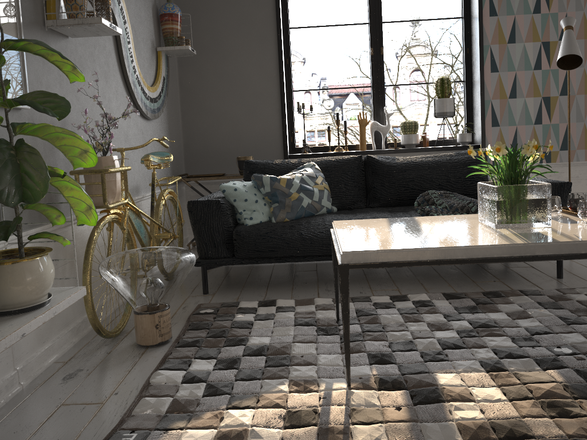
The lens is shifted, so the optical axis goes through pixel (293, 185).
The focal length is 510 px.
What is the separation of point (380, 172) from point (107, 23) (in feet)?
6.60

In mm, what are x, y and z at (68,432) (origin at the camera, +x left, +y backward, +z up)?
(725, -1635, -796)

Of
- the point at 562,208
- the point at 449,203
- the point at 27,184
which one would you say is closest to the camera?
the point at 27,184

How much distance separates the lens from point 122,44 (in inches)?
126

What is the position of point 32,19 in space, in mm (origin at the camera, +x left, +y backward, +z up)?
(1143, -2219, 728)

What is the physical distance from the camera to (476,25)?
4551 millimetres

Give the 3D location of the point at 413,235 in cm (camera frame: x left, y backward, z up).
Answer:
(-47, -197, -20)

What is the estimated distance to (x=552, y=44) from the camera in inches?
178

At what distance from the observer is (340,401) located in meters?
1.69

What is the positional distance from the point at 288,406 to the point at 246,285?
5.28 feet

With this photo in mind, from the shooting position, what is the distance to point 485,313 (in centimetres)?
250

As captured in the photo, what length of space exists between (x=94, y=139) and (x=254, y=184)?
1151 millimetres

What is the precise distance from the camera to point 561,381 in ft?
5.75

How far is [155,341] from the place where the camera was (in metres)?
2.30

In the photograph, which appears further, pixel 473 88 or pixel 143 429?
pixel 473 88

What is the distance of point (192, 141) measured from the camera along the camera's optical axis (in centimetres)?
470

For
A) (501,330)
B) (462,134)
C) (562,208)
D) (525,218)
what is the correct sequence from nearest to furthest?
(525,218), (501,330), (562,208), (462,134)

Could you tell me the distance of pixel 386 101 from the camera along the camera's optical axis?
3507cm

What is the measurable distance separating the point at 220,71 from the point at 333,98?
31122 mm

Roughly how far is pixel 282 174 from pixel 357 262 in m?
1.88

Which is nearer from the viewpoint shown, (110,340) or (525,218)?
(525,218)

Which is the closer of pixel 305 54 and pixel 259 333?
pixel 259 333

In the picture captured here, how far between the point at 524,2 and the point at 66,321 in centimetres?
440
